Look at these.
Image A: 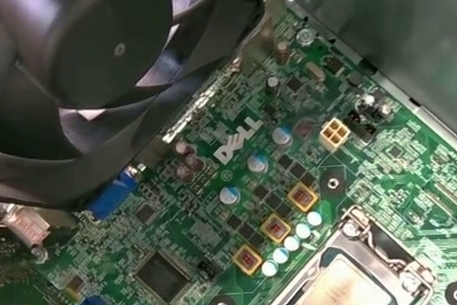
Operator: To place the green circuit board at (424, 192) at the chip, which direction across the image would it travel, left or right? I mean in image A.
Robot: Left
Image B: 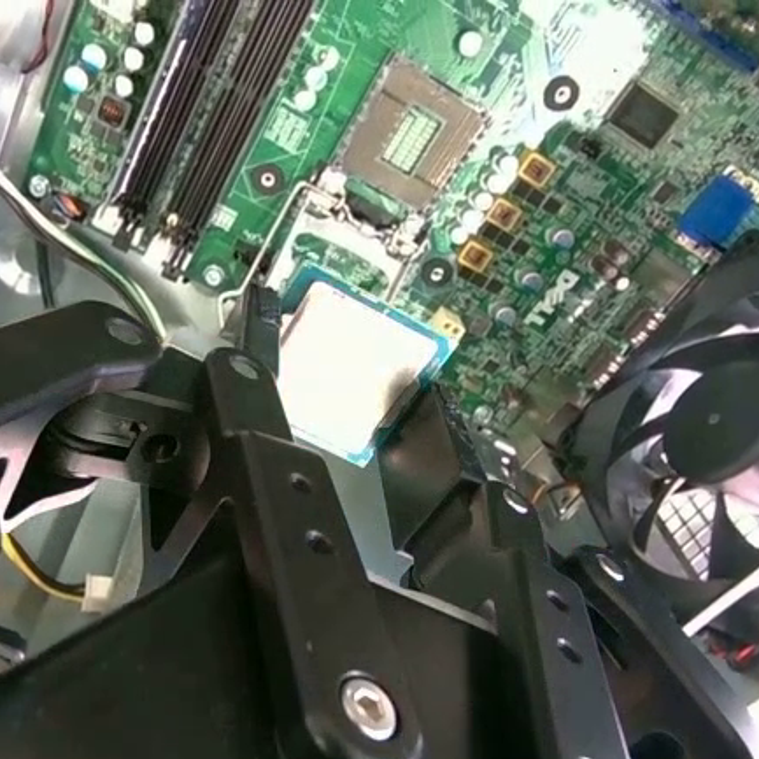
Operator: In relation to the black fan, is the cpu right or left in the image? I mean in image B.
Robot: Left
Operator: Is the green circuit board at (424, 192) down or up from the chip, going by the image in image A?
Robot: Up
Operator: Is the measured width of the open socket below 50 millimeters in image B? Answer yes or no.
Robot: Yes
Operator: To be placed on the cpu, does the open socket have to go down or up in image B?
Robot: Down
